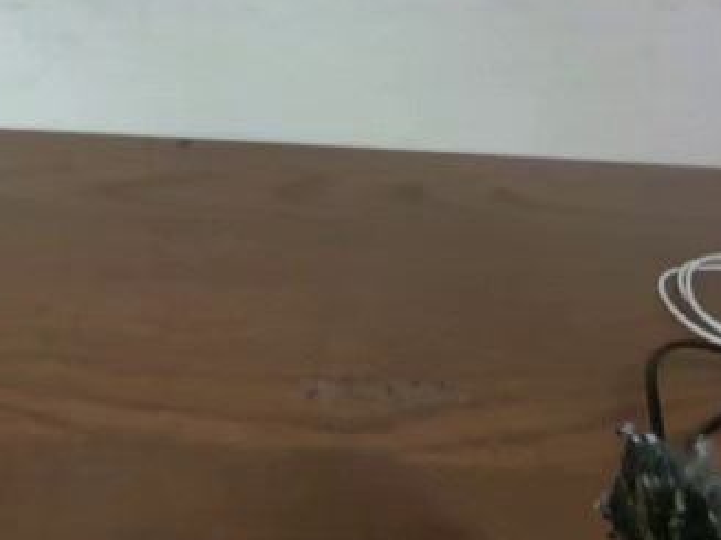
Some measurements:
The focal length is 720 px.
Operator: Estimate the distance between the camera and the spot at pixel (38, 422).
Robot: 31.5 centimeters
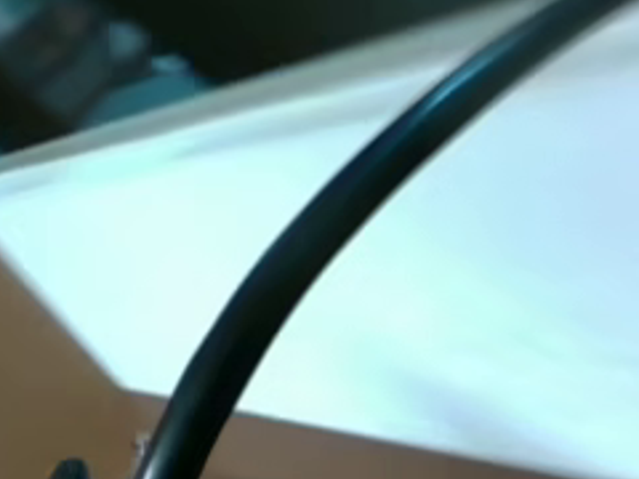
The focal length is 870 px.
Operator: Estimate the distance between the camera and the spot at pixel (605, 190).
Robot: 52.4 centimeters
